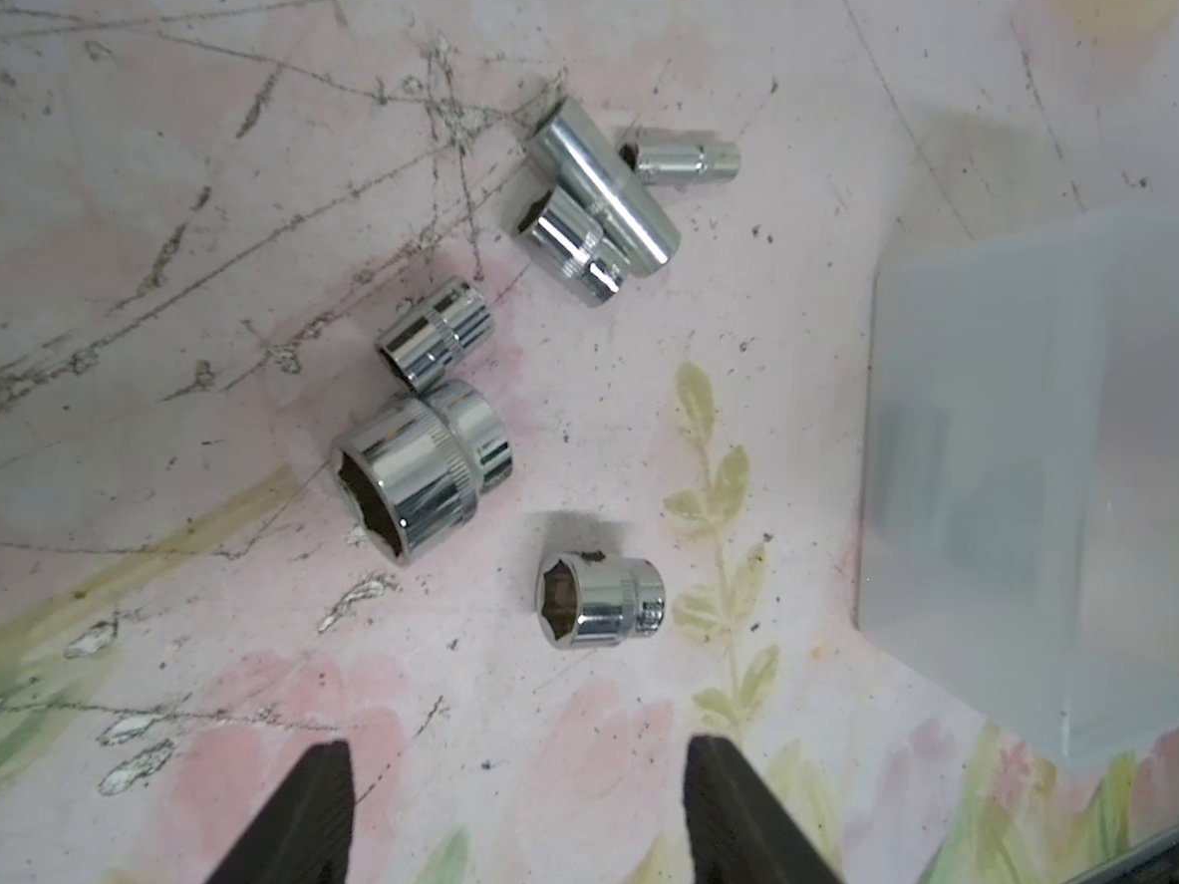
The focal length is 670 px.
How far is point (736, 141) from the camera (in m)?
0.209
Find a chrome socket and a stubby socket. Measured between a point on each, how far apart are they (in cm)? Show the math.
Chrome socket: pixel (442, 330), depth ~ 15.7 cm
Stubby socket: pixel (567, 238), depth ~ 16.8 cm
Offset in the image plane ~ 3.8 cm
Depth offset = 16.8 - 15.7 = 1.1 cm
Distance = sqrt(offset in the image plane**2 + depth offset**2) = sqrt(3.8**2 + 1.1**2) = 4.0 cm
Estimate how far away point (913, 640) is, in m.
0.226
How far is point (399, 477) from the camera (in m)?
0.139
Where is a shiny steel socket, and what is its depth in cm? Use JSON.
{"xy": [601, 600], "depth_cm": 17.3}
